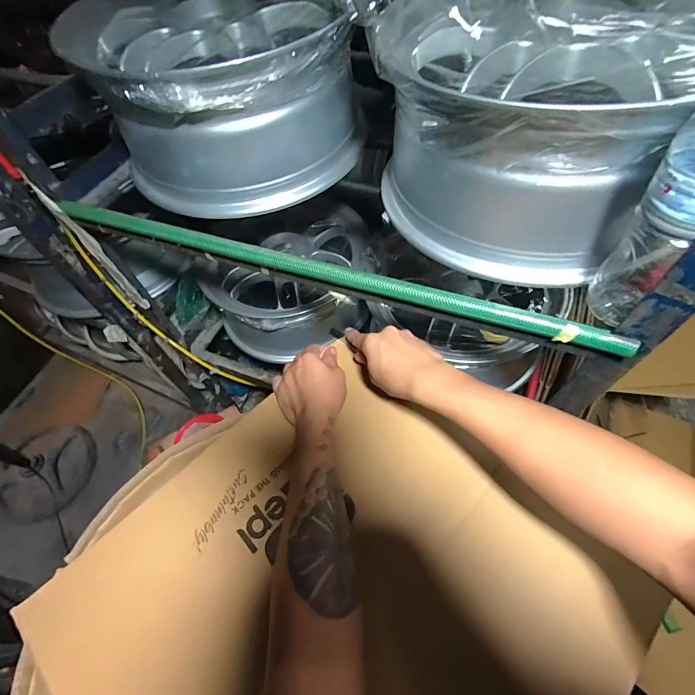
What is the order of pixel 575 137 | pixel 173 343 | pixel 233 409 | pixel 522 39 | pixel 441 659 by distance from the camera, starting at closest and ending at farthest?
pixel 575 137 → pixel 441 659 → pixel 522 39 → pixel 173 343 → pixel 233 409

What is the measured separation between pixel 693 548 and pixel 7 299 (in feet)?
7.86

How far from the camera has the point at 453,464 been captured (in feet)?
1.51

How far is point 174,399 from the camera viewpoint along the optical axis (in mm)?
1758

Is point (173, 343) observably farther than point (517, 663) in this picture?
Yes

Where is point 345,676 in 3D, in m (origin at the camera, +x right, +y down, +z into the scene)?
(-0.002, 0.256, 0.294)

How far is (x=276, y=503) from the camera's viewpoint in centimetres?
45.8

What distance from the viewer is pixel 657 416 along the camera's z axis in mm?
1654

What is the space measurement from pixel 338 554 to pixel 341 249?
0.86 meters

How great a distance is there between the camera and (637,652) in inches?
13.66

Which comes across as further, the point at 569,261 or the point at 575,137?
the point at 569,261

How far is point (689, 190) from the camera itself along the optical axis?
294 mm

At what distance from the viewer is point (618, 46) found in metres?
0.38

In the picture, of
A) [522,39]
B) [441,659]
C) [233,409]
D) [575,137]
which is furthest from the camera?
[233,409]

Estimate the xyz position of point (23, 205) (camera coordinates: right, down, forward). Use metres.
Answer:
(-0.648, -0.284, 0.755)

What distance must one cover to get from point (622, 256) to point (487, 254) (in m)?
0.16

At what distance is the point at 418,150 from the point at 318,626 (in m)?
0.52

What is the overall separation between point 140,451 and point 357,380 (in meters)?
1.67

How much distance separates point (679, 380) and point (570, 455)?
4.283ft

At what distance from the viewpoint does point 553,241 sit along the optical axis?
0.46 m

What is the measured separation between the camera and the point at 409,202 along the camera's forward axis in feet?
1.81

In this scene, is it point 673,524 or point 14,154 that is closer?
point 673,524

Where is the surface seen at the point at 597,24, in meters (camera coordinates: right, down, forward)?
(0.261, -0.337, 0.394)
